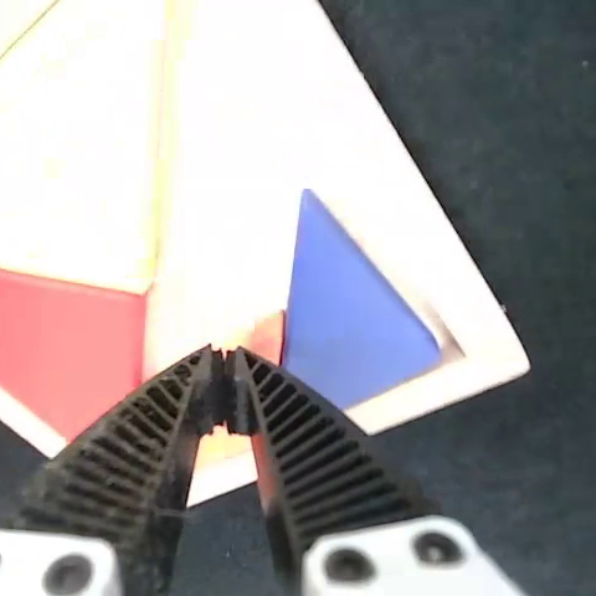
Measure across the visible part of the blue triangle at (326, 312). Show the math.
Real size ≈ 3.1 cm
Opposite edges: (284, 349), (377, 270)
Size in pixels = √((377 − 284)² + (349 − 270)²) = 122 px
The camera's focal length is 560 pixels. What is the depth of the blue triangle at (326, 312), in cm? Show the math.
Distance from the camera = focal length × real size ÷ size in pixels = 560 × 3.1 ÷ 122 = 14.2 cm
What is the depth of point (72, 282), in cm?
13.5
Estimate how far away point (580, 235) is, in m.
0.122
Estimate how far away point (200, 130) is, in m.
0.114
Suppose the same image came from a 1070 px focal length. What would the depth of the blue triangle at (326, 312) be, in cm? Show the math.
Distance from the camera = focal length × real size ÷ size in pixels = 1070 × 3.1 ÷ 122 = 27.2 cm
